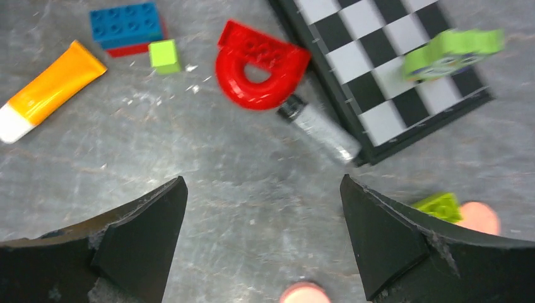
| the orange tube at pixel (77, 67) lateral offset from jaws | left by 196 mm |
| the lime-green cube at pixel (162, 48) left-right offset from the fingertips | left by 105 mm |
| the lime-green cube at pixel (162, 48) axial distance ahead of gripper | 177 mm |
| remaining gripper advance to the orange tube | 166 mm |
